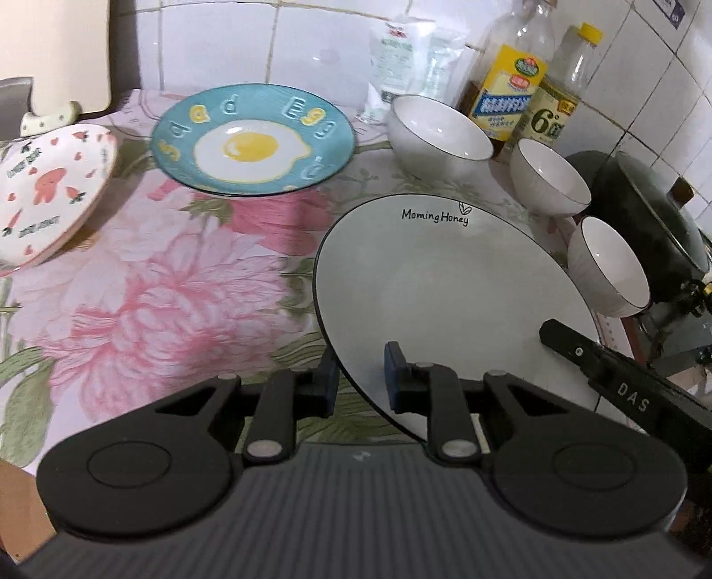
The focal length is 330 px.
* **direct distance the surface at [155, 257]–the surface at [221, 124]:** 18 centimeters
* **camera-to-surface at [221, 124] distance:** 31 centimeters
* **farther one between the surface at [299, 116] and the surface at [470, 291]:** The surface at [299, 116]
* **3D dist the surface at [582, 66] to the surface at [470, 291]:** 38 centimeters
* **the surface at [582, 66] z distance from camera:** 31 centimeters
* **the surface at [429, 288] observed depth:** 22 centimeters
* **the surface at [155, 257] z-depth:** 21 centimeters
